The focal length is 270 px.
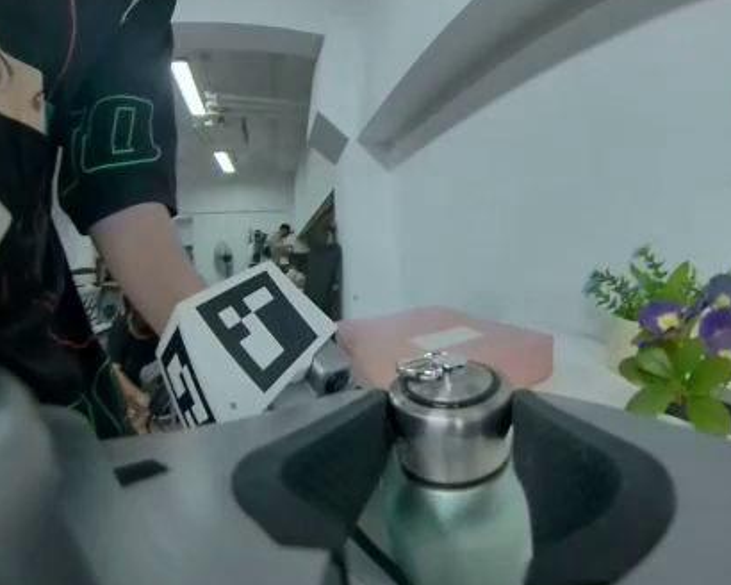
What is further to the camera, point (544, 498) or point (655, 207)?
point (655, 207)

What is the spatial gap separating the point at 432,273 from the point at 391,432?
881 mm

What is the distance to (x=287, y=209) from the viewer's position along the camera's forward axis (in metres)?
4.87

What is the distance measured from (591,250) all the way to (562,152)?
0.682 feet

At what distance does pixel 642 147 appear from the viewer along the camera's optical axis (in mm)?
237

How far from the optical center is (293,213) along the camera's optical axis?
16.008 ft

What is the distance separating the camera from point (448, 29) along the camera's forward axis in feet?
1.48

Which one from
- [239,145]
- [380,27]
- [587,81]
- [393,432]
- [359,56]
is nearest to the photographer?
[393,432]

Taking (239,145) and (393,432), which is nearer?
(393,432)

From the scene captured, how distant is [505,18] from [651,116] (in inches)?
16.47

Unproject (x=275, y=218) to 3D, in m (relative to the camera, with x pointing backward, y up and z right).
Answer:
(-4.861, 1.283, -1.653)

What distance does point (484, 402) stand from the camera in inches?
3.87

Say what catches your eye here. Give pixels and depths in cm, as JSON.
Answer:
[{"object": "steel lid", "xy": [448, 423], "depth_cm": 9.8}]

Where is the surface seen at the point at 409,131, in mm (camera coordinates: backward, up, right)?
(-990, 664, 151)

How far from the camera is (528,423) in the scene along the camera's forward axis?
86 millimetres

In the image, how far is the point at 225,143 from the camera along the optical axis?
4.22 metres

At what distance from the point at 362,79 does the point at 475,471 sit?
4.664ft

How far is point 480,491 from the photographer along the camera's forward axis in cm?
9.8
